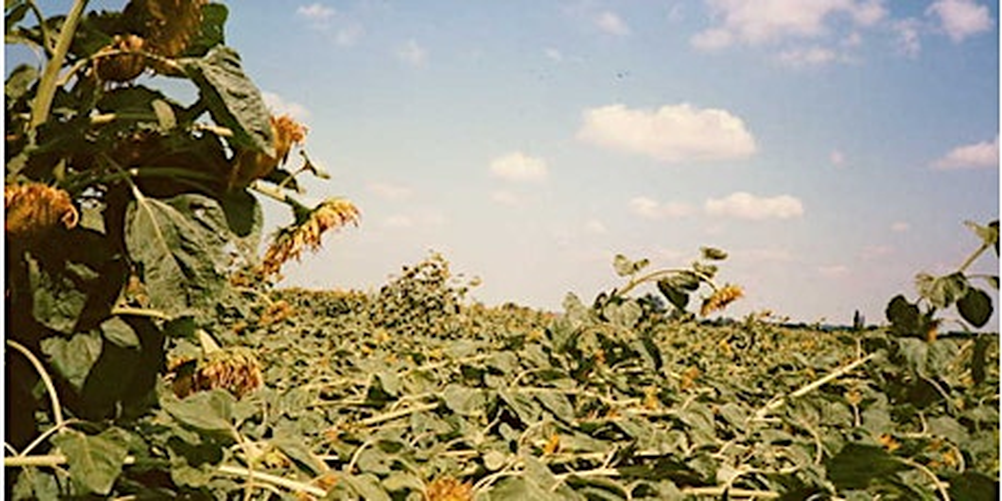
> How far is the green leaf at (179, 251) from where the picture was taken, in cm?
256.9
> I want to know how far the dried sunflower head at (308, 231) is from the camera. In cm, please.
278.8
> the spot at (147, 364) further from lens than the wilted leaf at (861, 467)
No
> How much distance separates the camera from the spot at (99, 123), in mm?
2647
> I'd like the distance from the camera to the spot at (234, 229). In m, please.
2.694
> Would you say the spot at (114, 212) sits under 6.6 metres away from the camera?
Yes
